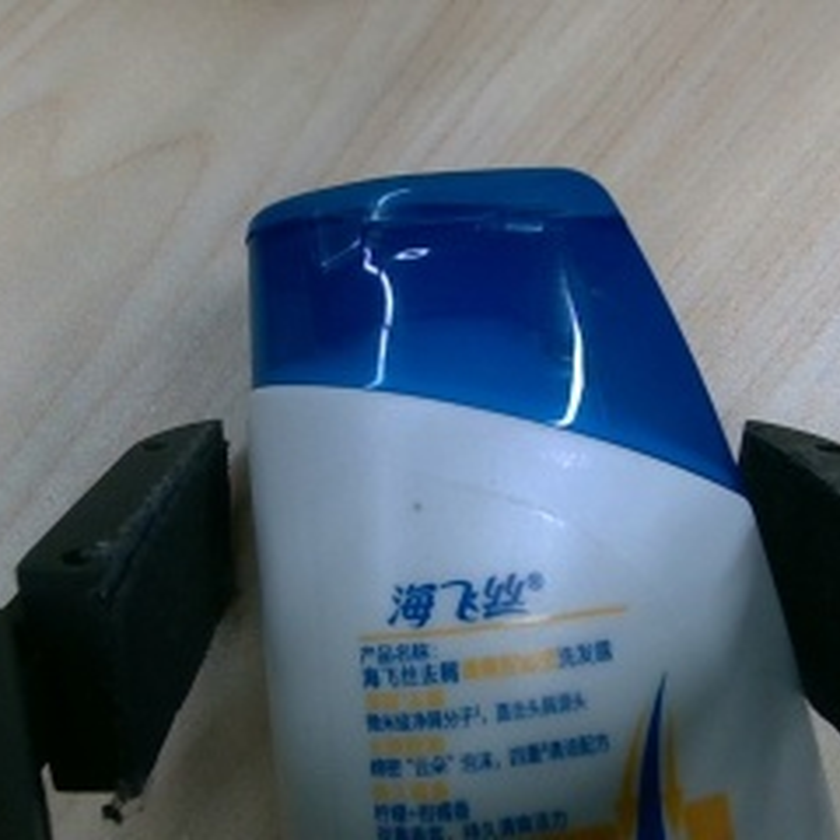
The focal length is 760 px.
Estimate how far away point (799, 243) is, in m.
0.112
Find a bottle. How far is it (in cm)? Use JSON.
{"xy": [533, 680], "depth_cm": 7.1}
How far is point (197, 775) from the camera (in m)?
0.104
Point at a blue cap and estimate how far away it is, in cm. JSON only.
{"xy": [456, 288], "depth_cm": 7.8}
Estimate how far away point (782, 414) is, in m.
0.109
